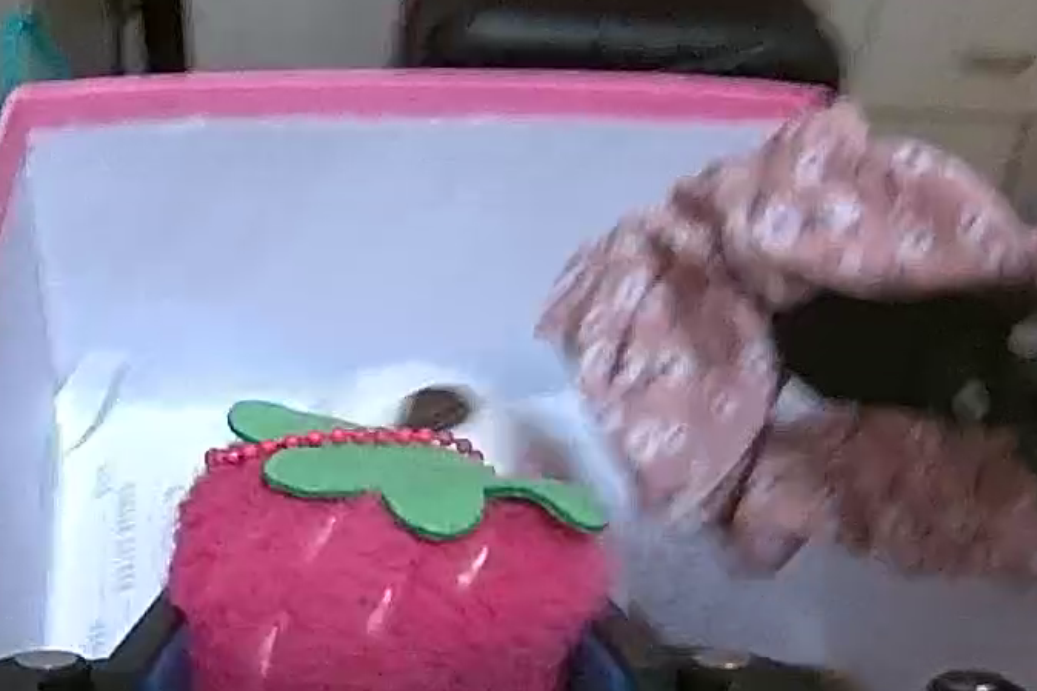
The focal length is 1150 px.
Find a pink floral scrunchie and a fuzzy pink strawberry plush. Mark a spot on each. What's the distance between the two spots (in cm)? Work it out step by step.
Pink floral scrunchie: at (660, 316), depth ≈ 17.2 cm
Fuzzy pink strawberry plush: at (386, 608), depth ≈ 13.2 cm
Gap across the image ≈ 5.5 cm
Depth gap = 17.2 - 13.2 = 4.0 cm
Distance = sqrt(gap across the image^2 + depth gap^2) = sqrt(5.5^2 + 4.0^2) = 6.8 cm
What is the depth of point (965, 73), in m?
1.12
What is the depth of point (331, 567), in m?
0.14
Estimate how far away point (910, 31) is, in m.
1.08
